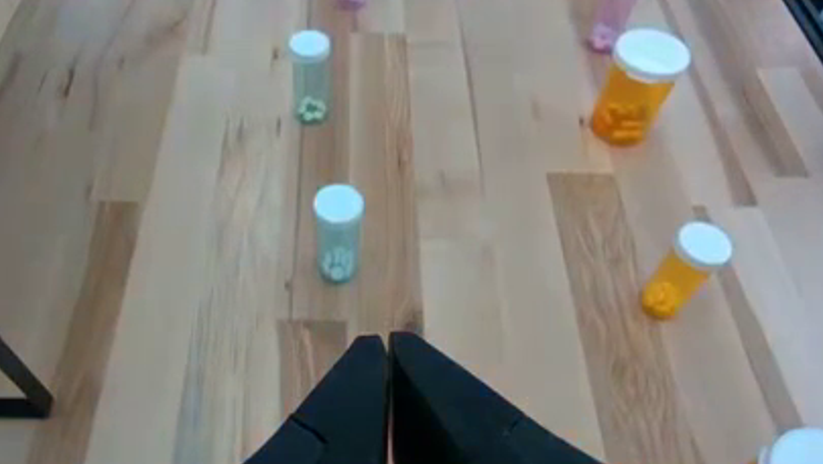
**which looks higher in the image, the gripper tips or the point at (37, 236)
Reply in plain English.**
The point at (37, 236) is higher in the image.

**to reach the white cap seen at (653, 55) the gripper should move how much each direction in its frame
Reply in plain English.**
Should be 19.4 centimeters right, 2.9 centimeters up and 32.8 centimeters forward.

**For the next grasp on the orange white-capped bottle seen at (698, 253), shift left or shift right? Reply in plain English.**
Going by the photo, right.

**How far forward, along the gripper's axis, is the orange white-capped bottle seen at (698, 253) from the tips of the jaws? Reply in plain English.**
That'd be 21.4 centimeters.

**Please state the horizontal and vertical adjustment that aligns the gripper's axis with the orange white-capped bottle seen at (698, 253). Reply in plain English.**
In the gripper's own frame, pointing the fingers straight at the orange white-capped bottle seen at (698, 253) calls for a shift of 17.8 centimeters right and 6.0 centimeters down.

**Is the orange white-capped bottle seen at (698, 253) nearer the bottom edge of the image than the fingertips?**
No.

